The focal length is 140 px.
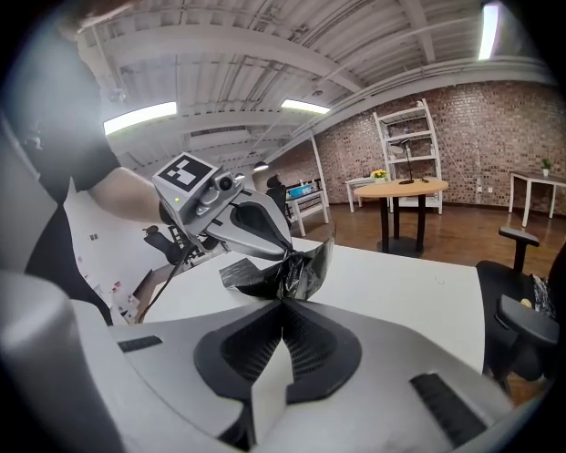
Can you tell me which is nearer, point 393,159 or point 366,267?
point 366,267

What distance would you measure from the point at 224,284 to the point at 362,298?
13.37 inches

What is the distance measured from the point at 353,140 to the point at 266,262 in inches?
158.01

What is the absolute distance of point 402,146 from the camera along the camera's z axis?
3.299ft

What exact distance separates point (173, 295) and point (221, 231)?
443mm

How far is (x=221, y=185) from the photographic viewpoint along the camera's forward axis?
0.528 feet

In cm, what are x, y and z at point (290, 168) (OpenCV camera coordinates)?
(29.3, -236.3, 530.1)

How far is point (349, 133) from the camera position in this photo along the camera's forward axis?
303.1 cm

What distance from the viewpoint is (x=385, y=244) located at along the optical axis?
52.68 inches

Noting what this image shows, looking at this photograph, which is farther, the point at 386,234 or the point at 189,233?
the point at 386,234

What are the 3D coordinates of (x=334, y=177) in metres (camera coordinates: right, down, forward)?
(1.578, -1.528, 3.970)

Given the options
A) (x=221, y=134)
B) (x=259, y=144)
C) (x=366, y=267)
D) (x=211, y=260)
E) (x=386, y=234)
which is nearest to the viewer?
(x=366, y=267)

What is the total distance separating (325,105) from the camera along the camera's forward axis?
9.559 ft

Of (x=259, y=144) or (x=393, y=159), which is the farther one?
(x=259, y=144)

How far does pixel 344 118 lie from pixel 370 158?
127.1cm

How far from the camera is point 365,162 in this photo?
3017mm

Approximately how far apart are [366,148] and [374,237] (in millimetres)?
2484

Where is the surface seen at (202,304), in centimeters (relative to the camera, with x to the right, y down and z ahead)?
(-21.4, 20.9, 30.6)

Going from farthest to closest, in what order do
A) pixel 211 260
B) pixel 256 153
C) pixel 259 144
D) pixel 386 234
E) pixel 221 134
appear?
pixel 256 153 → pixel 259 144 → pixel 221 134 → pixel 386 234 → pixel 211 260

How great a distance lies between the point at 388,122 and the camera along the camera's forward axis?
6.694 ft

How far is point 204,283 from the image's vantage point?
407 millimetres

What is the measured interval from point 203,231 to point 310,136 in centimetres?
486.3

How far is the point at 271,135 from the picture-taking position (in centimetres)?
391.3
